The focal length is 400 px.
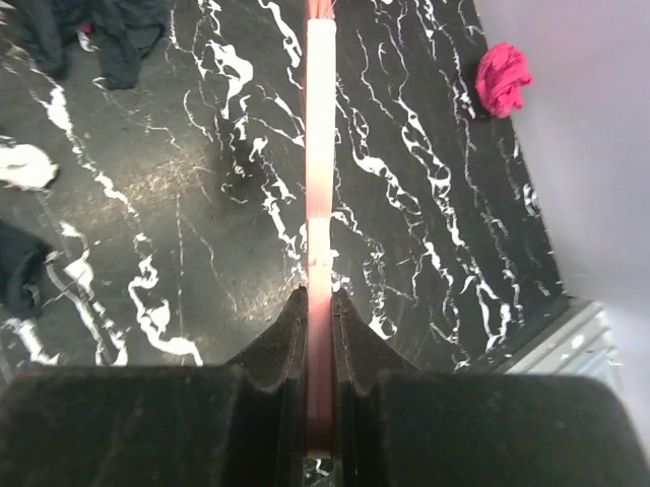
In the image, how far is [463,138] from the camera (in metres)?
0.396

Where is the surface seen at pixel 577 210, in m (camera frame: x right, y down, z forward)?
(0.274, -0.040, 0.430)

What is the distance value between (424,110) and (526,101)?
0.127 m

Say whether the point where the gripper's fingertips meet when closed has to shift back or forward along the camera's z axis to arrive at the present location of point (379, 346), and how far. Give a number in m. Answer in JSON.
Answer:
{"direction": "back", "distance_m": 0.056}

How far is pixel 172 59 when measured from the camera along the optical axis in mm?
290

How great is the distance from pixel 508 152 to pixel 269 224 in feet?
0.889

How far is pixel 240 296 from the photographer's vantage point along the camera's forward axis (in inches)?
12.52

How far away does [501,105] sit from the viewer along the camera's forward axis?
1.242ft

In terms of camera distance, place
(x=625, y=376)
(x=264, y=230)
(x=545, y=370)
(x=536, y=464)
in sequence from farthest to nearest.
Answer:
(x=625, y=376), (x=545, y=370), (x=264, y=230), (x=536, y=464)

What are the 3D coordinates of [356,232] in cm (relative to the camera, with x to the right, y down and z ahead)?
(2.8, -1.3, 35.6)

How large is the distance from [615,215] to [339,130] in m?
0.296

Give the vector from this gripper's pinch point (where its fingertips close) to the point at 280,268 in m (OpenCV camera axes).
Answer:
(-0.035, -0.003, 0.181)

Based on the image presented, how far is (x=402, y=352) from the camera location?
381 mm

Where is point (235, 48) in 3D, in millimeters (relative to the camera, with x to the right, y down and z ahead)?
(-70, -155, 307)

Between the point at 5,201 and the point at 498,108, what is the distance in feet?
1.343

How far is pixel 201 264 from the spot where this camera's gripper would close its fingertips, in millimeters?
182

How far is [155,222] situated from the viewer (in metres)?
0.291

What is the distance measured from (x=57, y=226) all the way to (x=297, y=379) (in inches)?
10.36

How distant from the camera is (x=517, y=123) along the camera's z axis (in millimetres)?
423

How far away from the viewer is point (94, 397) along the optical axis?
3.2cm

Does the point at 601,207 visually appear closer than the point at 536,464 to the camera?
No

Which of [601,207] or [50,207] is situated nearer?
[50,207]

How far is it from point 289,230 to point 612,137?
1.021ft

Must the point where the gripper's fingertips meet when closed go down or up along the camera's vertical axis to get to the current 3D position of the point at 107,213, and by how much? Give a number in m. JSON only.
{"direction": "up", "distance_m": 0.044}

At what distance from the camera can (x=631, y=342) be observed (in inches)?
18.57

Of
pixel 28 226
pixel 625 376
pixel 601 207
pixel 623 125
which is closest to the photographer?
pixel 28 226

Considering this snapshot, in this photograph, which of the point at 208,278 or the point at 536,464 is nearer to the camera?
the point at 536,464
